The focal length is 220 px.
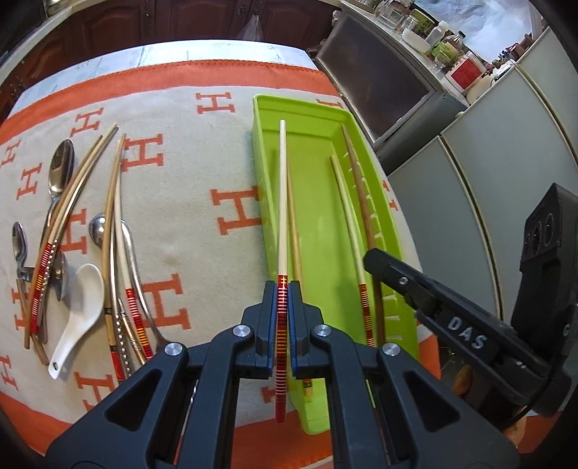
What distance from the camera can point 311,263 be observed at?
198 mm

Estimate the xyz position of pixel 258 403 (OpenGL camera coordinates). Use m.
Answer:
(-0.020, -0.148, -0.141)

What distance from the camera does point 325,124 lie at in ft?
0.795

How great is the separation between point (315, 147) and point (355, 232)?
0.111m

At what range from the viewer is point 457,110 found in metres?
0.412

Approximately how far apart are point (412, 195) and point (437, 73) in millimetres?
434

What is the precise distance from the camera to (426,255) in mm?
551

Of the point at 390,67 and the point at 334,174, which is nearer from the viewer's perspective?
the point at 334,174

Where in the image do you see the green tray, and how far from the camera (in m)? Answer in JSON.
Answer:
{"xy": [264, 173], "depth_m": 0.164}

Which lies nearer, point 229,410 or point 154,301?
point 229,410

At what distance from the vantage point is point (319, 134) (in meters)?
0.255

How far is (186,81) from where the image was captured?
0.235m

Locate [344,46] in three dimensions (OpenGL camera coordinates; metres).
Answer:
(0.243, 0.722, -0.646)

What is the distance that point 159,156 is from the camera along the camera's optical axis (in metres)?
0.190

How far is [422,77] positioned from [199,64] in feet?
1.857

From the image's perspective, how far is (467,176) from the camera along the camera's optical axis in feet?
1.322

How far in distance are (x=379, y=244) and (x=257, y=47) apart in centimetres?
41.2

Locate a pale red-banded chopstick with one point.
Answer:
(282, 202)
